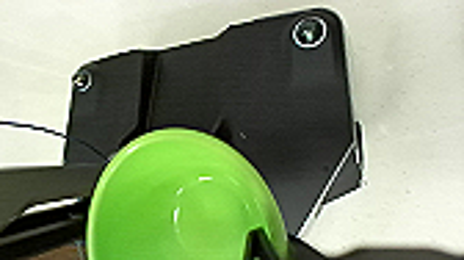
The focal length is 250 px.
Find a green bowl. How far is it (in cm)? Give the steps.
Location: (180, 200)
Edge pixels: (95, 193), (272, 193)
Size in pixels = 272 - 95 = 177 px
True size: about 11.1 cm
Depth = focal length * true size / size in pixels = 250 * 11.1 / 177 = 15.7 cm
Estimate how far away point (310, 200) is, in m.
0.38
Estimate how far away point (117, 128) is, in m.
0.56
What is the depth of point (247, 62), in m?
0.46
